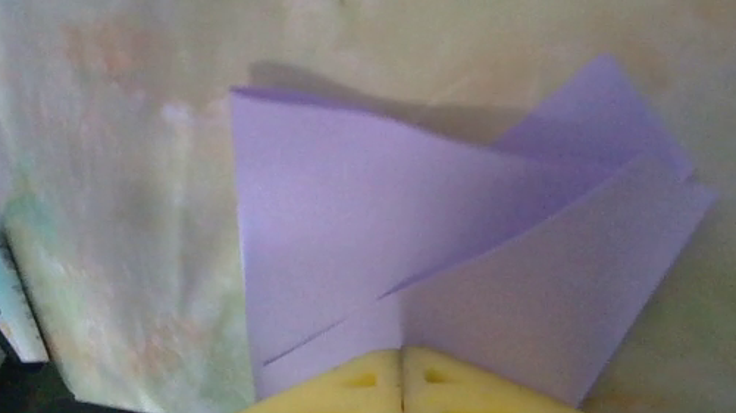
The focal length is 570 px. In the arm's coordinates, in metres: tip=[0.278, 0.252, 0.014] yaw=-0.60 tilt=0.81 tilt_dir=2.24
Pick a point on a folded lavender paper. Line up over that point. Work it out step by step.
Folded lavender paper: pixel (359, 210)
Going straight down, the gripper lands at: (415, 366)
Gap right in the image ≈ -0.010 m
Gap up in the image ≈ 0.025 m
Image right, in the arm's axes = (cos(yaw), sin(yaw)) = (cos(-0.60), sin(-0.60)) = (0.825, -0.565)
Image up, in the arm's axes = (-sin(yaw), cos(yaw)) = (0.565, 0.825)
Move = gap right × image right + gap up × image up = -0.010 × (0.825, -0.565) + 0.025 × (0.565, 0.825) = (0.006, 0.026) m
Target = tip + move = (0.278, 0.252) + (0.006, 0.026) = (0.284, 0.278) m
Distance to move = √(0.006² + 0.026²) = 0.027 m
Lined up before moving (within 0.02 m)? 0.027 ≥ 0.02, so no
